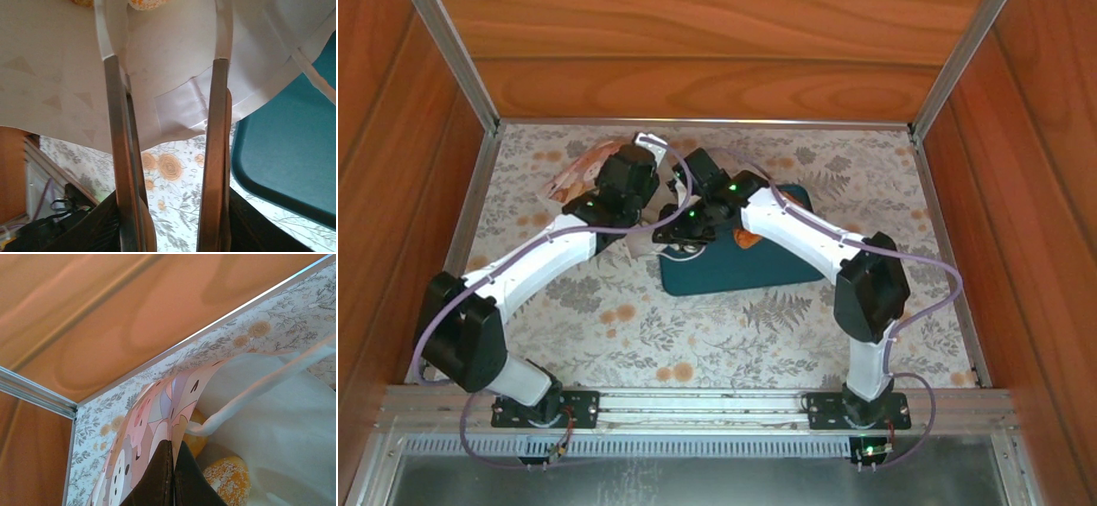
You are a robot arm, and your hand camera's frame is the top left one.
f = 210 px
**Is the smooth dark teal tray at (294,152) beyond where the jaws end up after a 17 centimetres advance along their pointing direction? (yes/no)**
no

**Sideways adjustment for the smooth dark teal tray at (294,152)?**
4.6 inches to the right

